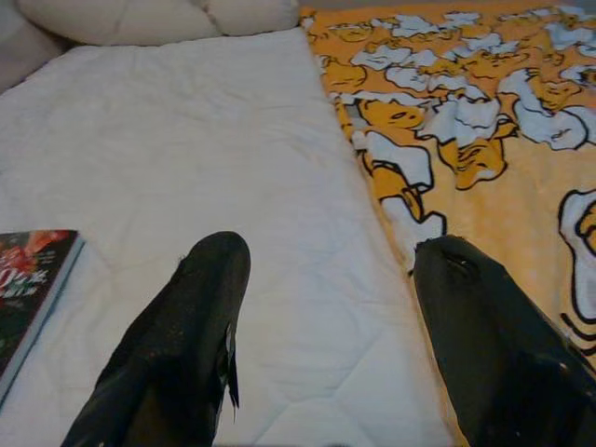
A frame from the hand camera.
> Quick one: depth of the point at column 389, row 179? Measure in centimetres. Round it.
48 cm
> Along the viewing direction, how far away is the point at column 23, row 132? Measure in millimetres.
701 mm
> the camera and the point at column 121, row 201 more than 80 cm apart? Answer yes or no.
no
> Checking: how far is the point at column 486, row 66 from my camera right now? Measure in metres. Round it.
0.81 m
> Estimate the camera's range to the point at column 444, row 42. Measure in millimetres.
962 mm
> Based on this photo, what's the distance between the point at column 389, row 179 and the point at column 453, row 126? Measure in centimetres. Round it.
19 cm
